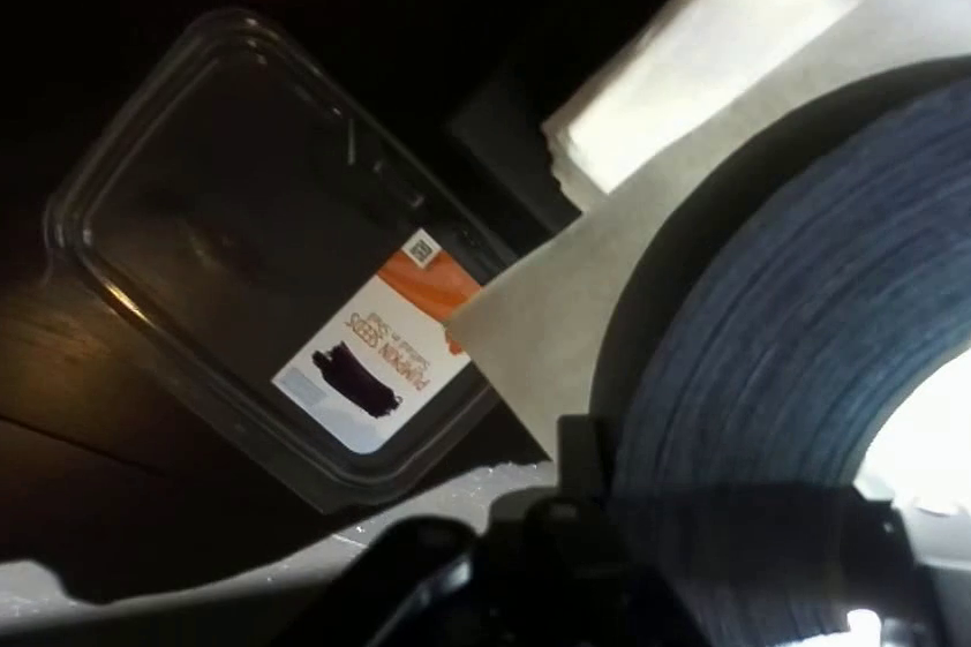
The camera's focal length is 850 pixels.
**Determine whether the plastic lid near (249, 219) is narrower than 0.3 m. True or false?**
true

**Depth of the plastic lid near (249, 219) from the viewer?**
0.324 m

